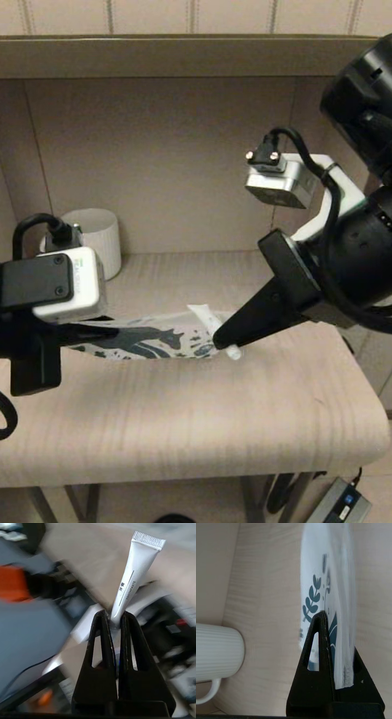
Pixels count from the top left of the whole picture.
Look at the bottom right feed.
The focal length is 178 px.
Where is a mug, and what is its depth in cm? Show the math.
Position in the image: (200, 654)
Edge pixels: (196, 704), (206, 624)
Size in pixels = sqrt((206 - 196)**2 + (704 - 624)**2) = 81 px
True size ~ 12.5 cm
Depth = focal length * true size / size in pixels = 178 * 12.5 / 81 = 27.5 cm
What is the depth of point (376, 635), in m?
0.203
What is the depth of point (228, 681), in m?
0.334
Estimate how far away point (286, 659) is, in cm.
26.6
